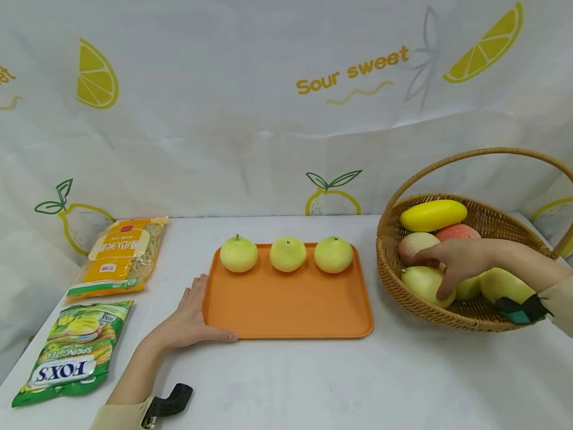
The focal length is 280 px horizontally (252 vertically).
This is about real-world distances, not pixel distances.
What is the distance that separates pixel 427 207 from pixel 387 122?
0.627 ft

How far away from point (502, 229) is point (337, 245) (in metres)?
0.300

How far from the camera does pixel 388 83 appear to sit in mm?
431

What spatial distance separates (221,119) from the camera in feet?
1.625

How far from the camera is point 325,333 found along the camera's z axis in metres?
0.467

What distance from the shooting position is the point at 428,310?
1.256ft

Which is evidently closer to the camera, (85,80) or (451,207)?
(85,80)

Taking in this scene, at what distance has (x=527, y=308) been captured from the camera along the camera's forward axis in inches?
13.07

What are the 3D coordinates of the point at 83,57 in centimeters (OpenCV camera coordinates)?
(-29.7, -25.6, 40.9)

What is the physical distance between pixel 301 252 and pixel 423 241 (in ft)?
0.739

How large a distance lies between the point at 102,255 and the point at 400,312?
1.965ft

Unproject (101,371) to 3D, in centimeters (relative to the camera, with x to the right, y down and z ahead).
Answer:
(-27.9, 26.2, 42.2)

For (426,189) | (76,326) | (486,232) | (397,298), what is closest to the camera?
(397,298)

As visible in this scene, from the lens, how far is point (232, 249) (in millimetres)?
523

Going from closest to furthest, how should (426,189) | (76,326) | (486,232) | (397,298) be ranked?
(397,298) < (76,326) < (486,232) < (426,189)

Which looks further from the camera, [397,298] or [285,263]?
[285,263]

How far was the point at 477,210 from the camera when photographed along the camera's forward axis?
530mm

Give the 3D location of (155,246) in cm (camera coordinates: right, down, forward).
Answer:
(-28.8, 7.7, 61.6)

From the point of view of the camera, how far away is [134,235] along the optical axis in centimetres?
61.6

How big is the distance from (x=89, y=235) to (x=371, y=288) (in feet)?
2.118

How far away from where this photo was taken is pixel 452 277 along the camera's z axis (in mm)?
392

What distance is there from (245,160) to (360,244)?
0.306m
